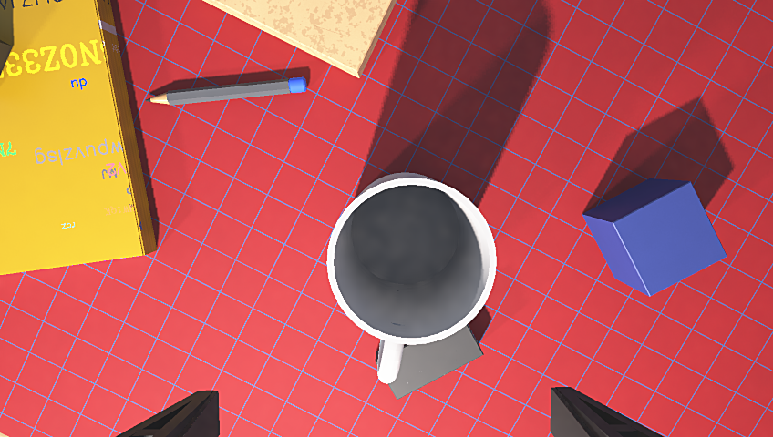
Before approaching the mug, the arm must first move 0.017m to the right and 0.005m up.
From the hand's current position, the block near <433, 360> is to the right.
The pencil sits 0.251m from the gripper's fingertips.
The remaining forward travel before the fingers are even with the mug is 0.208m.
